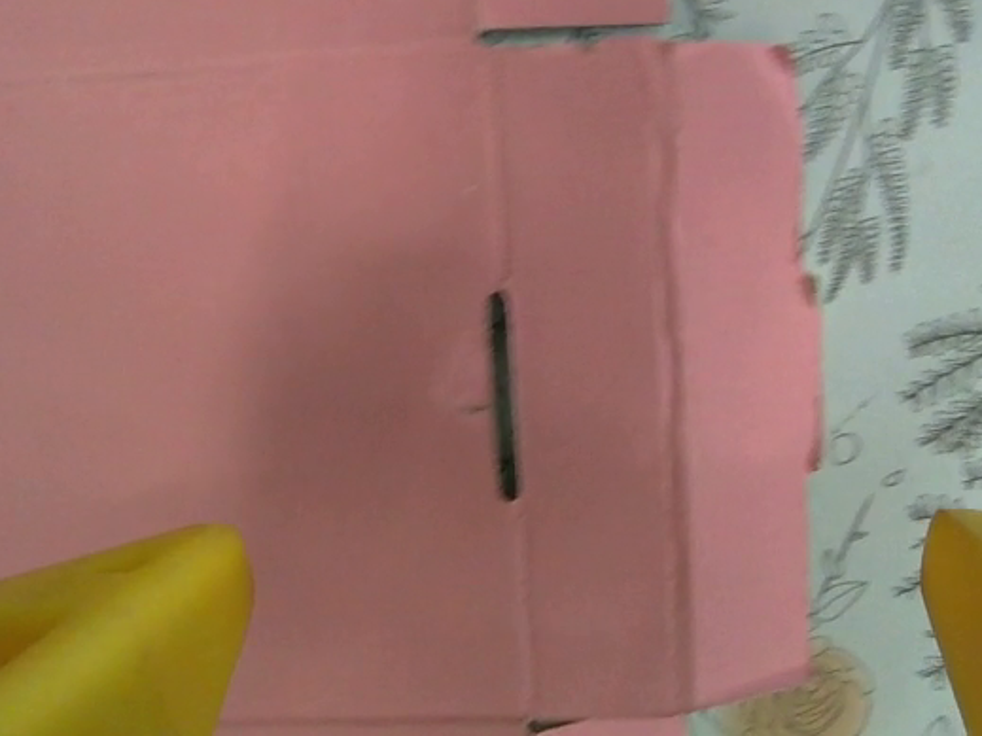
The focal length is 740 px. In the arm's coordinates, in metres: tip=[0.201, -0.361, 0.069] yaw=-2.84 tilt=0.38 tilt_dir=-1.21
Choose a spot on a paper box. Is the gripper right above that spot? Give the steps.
Paper box: pixel (260, 182)
Spot straight below the gripper: (583, 450)
Offset right in the picture: about -0.060 m
Offset up in the picture: about 0.051 m
Picture right, in the arm's axes = (cos(yaw), sin(yaw)) = (cos(-2.84), sin(-2.84)) = (-0.955, -0.297)
Picture up, in the arm's axes = (-sin(yaw), cos(yaw)) = (0.297, -0.955)
Move = offset right * picture right + offset up * picture up = -0.060 * (-0.955, -0.297) + 0.051 * (0.297, -0.955) = (0.072, -0.031) m
New position = tip + move = (0.201, -0.361) + (0.072, -0.031) = (0.273, -0.392) m
Distance to move = sqrt(0.072^2 + (-0.031)^2) = 0.078 m
Lined up (within 0.02 m)? 0.078 >= 0.02, so no
